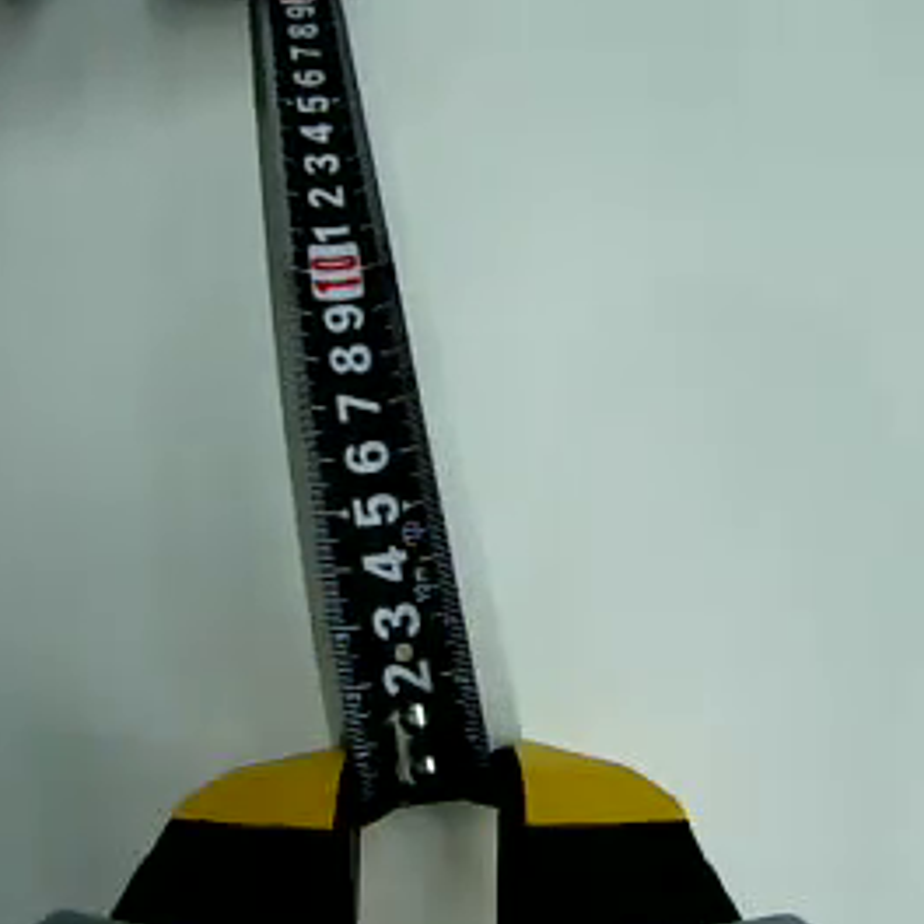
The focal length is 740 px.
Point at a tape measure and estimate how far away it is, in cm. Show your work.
Position in the image: (372, 523)
Opposite edges: (286, 400), (413, 375)
Span in the image = sqrt((413 - 286)**2 + (400 - 375)**2) = 129 px
Actual span ~ 2.3 cm
Depth = focal length * actual span / span in the image = 740 * 2.3 / 129 = 13.2 cm
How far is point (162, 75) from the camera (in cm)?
18.9
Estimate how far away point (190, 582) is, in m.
0.137
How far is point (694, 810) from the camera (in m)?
0.120
